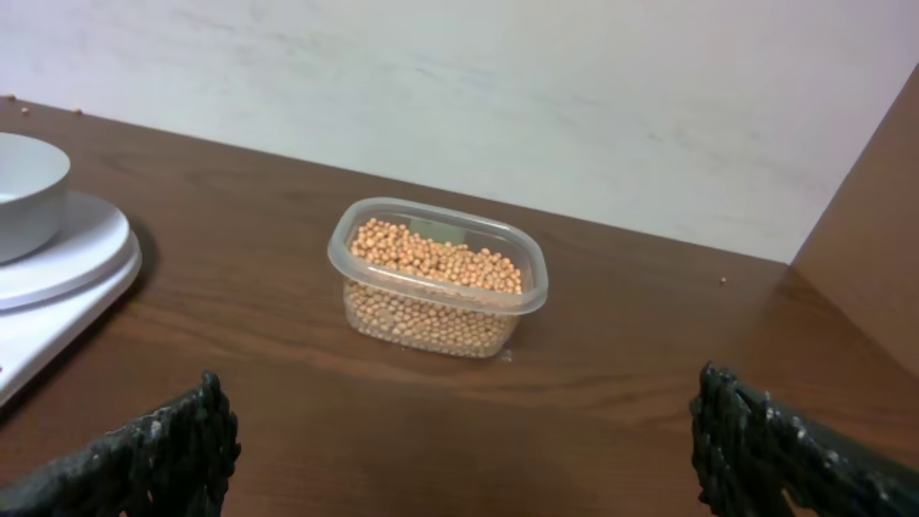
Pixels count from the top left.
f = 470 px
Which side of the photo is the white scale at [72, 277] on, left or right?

left

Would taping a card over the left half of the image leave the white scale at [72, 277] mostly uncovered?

no

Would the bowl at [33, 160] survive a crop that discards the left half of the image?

no

